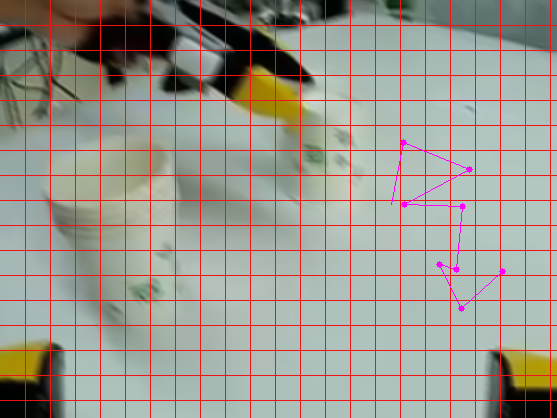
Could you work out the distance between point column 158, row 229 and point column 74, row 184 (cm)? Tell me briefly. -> approx 5.8 centimetres
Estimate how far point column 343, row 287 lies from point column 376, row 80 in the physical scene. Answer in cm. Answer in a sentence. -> They're about 45.7 centimetres apart.
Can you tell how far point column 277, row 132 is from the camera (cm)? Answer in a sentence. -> It's 48.0 centimetres away.
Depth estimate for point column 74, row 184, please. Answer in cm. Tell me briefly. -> Looks like 21.6 centimetres.
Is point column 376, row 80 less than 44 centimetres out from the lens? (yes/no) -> No.
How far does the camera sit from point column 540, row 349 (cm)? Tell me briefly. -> 21.9 centimetres, roughly.
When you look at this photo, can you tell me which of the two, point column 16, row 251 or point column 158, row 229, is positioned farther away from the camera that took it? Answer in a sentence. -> Point column 16, row 251 is the farther one.
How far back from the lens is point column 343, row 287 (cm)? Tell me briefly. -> 28.0 centimetres, roughly.
